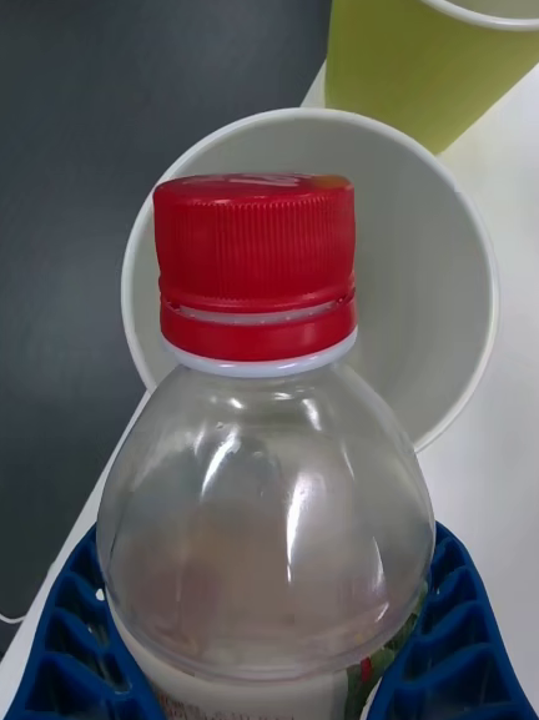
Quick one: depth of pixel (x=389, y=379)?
0.38m
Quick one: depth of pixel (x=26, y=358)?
1.24m
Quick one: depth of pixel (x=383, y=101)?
0.41m
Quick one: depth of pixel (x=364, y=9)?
0.33m
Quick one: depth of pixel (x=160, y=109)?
1.28m
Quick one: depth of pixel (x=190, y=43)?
1.28m
